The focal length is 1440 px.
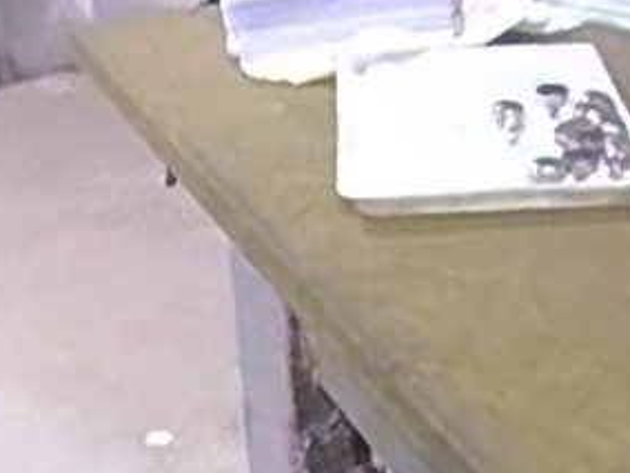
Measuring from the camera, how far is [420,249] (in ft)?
1.356

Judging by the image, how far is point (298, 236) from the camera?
42.9cm

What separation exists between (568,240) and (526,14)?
0.178 meters

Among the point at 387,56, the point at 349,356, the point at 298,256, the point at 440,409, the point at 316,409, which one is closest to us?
the point at 440,409

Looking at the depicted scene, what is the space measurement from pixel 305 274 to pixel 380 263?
0.022 meters

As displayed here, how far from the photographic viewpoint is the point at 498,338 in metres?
0.363

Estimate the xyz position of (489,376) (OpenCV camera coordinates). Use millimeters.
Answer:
(41, 33, 347)

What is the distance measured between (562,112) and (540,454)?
0.189 meters

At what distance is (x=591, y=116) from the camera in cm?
47.1

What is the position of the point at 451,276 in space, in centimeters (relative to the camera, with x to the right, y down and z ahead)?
(3.7, 1.1, 39.7)

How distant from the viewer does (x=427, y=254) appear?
0.411m

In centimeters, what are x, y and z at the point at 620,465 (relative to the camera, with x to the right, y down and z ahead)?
(6.5, 4.9, 31.4)

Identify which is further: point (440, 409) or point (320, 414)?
point (320, 414)

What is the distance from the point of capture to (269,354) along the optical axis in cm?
67.8

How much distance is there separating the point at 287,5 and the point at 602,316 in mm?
235

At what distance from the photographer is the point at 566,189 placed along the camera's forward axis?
0.434 meters

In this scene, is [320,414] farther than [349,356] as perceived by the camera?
Yes

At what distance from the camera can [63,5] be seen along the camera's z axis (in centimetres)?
278.0

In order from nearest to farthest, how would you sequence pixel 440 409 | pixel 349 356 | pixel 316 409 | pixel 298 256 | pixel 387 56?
pixel 440 409
pixel 349 356
pixel 298 256
pixel 387 56
pixel 316 409

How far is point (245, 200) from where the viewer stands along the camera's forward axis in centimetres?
45.9

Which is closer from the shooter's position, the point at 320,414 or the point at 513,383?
the point at 513,383

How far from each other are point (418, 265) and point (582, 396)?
8.2cm
